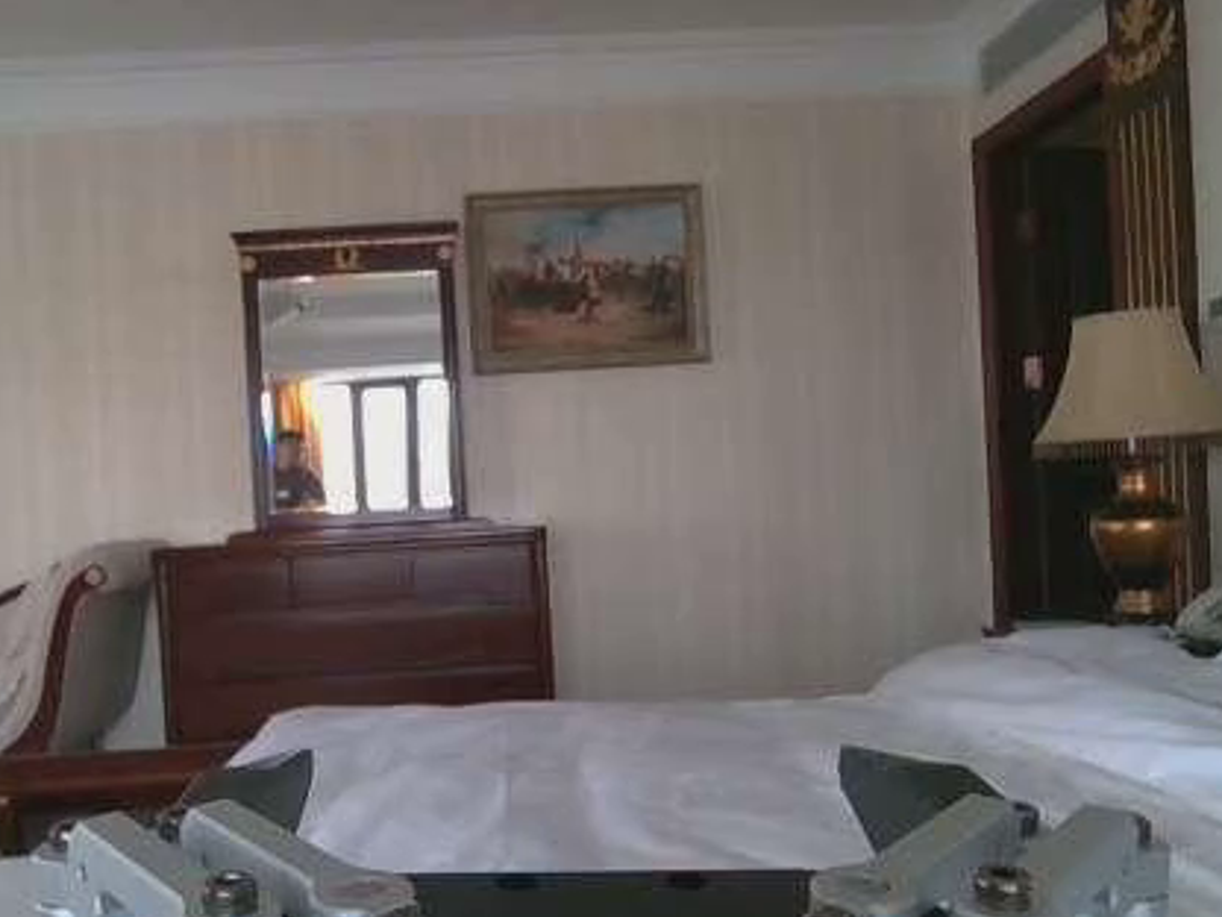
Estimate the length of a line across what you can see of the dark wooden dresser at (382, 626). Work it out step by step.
True span ≈ 112.9 cm
Endpoints: (163, 645), (547, 612)
Span in pixels = √((547 - 163)² + (645 - 612)²) = 385 px
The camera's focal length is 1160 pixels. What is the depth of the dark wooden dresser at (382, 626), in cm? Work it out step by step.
Depth = focal length · true span / span in pixels = 1160 · 112.9 / 385 = 340.2 cm
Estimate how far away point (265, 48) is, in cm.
375.4
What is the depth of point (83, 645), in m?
3.193
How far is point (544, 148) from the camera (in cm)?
388.3
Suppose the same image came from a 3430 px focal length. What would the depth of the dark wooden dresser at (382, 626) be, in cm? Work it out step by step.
Depth = focal length · true span / span in pixels = 3430 · 112.9 / 385 = 1005.8 cm
